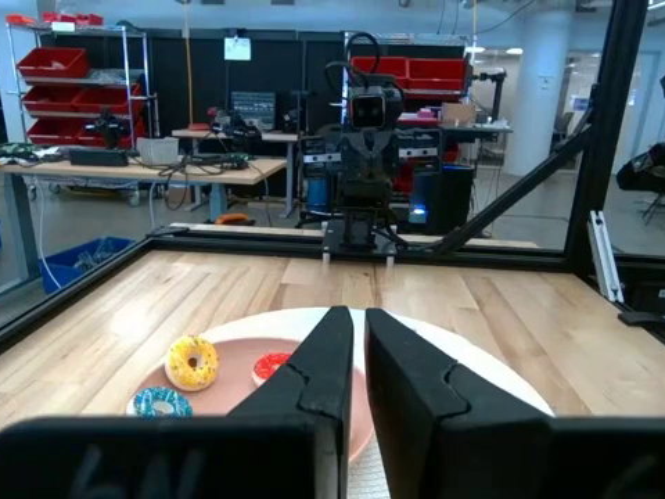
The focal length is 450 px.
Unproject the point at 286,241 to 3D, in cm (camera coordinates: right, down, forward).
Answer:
(-8.5, -1.4, 81.4)

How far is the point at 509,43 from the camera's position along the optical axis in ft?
14.39

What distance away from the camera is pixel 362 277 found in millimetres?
686

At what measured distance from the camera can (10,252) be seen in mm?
3040

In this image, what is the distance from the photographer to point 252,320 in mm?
529

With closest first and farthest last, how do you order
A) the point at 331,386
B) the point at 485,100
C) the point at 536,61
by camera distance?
the point at 331,386 < the point at 485,100 < the point at 536,61

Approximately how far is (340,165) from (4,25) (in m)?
5.00

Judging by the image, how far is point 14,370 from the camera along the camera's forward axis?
1.371 ft

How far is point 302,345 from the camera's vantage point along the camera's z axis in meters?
0.08

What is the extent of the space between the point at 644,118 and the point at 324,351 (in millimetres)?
5562

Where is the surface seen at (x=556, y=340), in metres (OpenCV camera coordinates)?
(0.259, 0.106, 0.526)

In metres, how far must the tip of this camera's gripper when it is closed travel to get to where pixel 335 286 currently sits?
0.54

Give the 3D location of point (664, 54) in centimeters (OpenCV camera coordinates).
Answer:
(320.8, -188.5, 442.9)

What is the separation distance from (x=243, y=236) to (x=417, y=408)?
78.5 cm

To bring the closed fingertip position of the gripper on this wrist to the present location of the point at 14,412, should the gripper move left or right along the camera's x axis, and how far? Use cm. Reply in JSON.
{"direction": "left", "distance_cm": 27.2}

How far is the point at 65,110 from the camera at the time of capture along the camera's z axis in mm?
3606

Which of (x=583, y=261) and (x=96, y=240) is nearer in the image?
(x=583, y=261)

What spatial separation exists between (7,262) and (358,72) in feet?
10.59

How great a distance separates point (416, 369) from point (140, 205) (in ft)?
14.37

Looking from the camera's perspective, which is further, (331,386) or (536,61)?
(536,61)

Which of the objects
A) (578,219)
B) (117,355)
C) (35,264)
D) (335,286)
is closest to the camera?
(117,355)

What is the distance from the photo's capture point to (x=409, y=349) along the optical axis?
0.08 meters

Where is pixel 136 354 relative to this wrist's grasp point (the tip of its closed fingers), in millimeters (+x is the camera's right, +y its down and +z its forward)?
(-209, 88, 345)

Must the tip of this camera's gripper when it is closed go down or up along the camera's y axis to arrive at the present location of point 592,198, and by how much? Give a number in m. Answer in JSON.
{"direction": "up", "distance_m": 0.098}

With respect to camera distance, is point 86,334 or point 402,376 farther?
point 86,334

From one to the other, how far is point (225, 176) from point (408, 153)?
148.1 cm

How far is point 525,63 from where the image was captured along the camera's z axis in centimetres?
442.1
